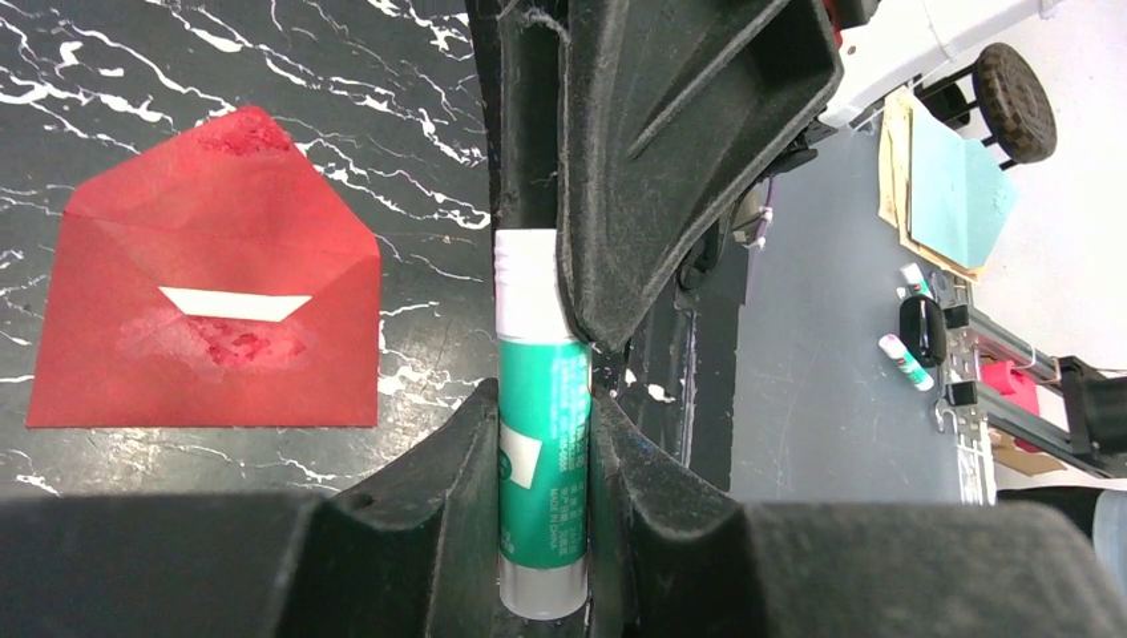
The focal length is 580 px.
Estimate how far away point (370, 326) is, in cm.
36.3
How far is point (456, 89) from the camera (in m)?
0.447
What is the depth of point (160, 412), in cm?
29.6
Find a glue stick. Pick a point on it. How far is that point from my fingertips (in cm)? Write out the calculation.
Where the fingertips would meet: pixel (543, 393), depth ≈ 14.9 cm
Glue stick: pixel (545, 358), depth ≈ 11.1 cm
Forward = object depth - fingertip depth = 11.1 - 14.9 = -3.8 cm
Right of the fingertips ≈ 0.1 cm
Down from the fingertips ≈ -1.1 cm
Straight-line distance = sqrt(forward^2 + right^2 + down^2) = sqrt((-3.8)^2 + 0.1^2 + (-1.1)^2) = 4.0 cm
